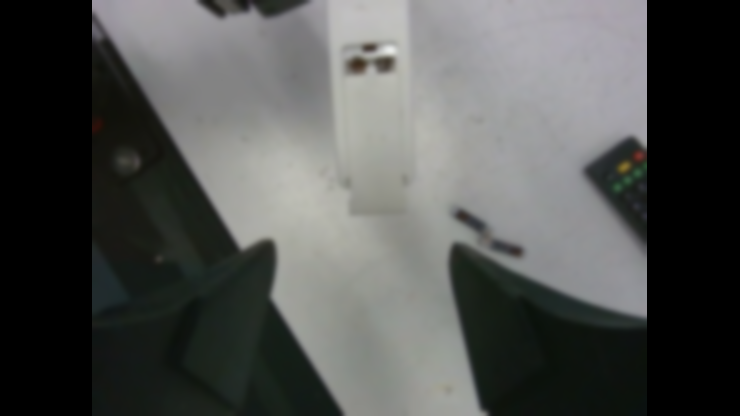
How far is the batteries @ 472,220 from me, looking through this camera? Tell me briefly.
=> 313 mm or so.
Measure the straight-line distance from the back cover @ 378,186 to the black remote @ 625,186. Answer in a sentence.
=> It's about 255 mm.
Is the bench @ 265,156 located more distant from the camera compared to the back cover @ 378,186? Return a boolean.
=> True
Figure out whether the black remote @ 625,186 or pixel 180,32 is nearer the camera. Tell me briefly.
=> Closer: the black remote @ 625,186
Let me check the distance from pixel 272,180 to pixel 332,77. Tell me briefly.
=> Estimated: 215 mm.
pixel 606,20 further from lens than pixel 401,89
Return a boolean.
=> True
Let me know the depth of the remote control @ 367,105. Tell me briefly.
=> Estimated at 145 mm.
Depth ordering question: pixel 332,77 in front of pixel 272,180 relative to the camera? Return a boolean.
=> True
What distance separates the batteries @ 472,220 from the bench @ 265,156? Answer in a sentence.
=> The distance is about 209 mm.
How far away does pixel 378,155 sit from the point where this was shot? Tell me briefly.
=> 149 mm from the camera.
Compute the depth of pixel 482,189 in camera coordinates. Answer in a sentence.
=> I'd say 317 mm.
